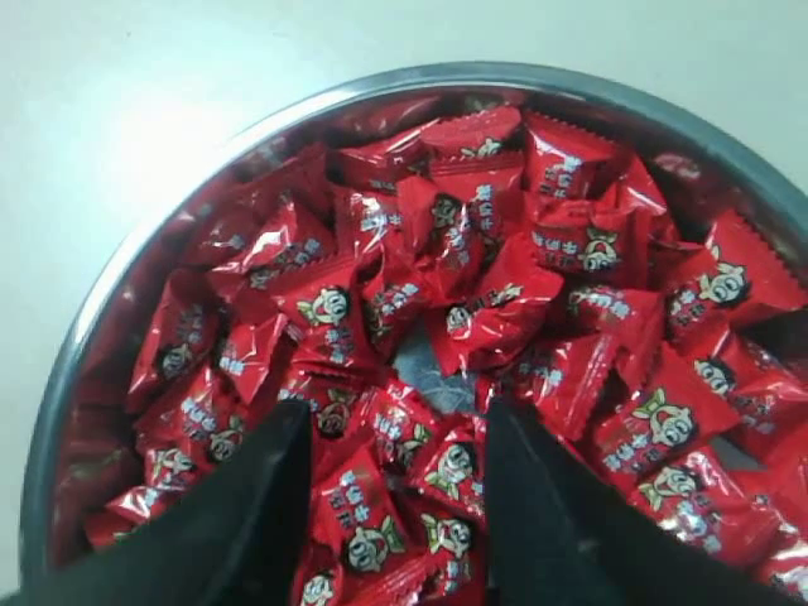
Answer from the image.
Input: If someone blew on the wide steel bowl @ column 82, row 463 from the side facing the middle of the photo, which way would it drift in the image, left or right?
A. right B. left
Output: B. left
Input: In a horizontally flipped, selfie-style version of this photo, is the wide steel bowl @ column 82, row 463 on the left or right?
A. left B. right
Output: B. right
